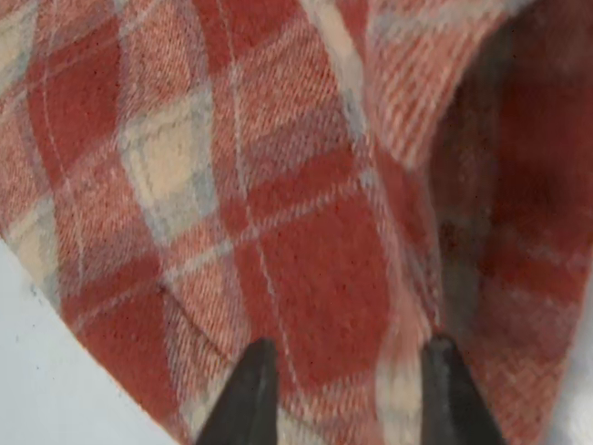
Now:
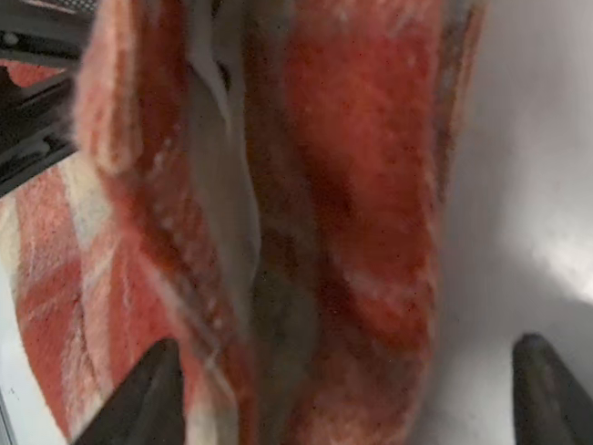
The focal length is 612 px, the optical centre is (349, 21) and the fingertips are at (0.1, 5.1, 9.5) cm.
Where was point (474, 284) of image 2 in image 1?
out of view
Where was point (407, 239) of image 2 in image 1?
[591, 223]
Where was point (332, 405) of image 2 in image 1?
[500, 349]
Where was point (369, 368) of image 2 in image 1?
[536, 318]
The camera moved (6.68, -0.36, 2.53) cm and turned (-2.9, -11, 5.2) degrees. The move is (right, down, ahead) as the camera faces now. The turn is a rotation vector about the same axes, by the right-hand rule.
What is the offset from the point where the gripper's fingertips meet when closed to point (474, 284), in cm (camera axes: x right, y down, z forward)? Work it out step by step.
In image 1: out of view, so can't triangulate
Estimated depth ~ 10.4 cm
Right of the camera ~ 2.1 cm
Down from the camera ~ 4.2 cm
From the fingertips = (right, down, depth) - fingertips = (2.1, 4.2, 10.4) - (0.1, 5.1, 9.5) = (2.0, -0.9, 0.9) cm
Between the fingers? maybe
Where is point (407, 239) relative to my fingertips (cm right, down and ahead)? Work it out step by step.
In image 1: (591, 223)
Lens distortion: small
Without the rotation = (591, 223) rotated by (2.9, 11, -5.2) degrees = (753, 178)
Shift in x = 753 - 407 = 346 px
Pixels from centre = 753 - 349 = 404 px
Depth = (focal length * move right - pixels from centre * move ahead) / shift = (612 * 6.68 - 404 * 2.53) / 346 = (4088.16 - 1022.12) / 346 = 3066.04 / 346 = 8.9 cm
Right of the camera ~ 0.8 cm
Down from the camera ~ 2.9 cm
From the fingertips = (right, down, depth) - fingertips = (0.8, 2.9, 8.9) - (0.1, 5.1, 9.5) = (0.7, -2.2, -0.6) cm
Between the fingers? no
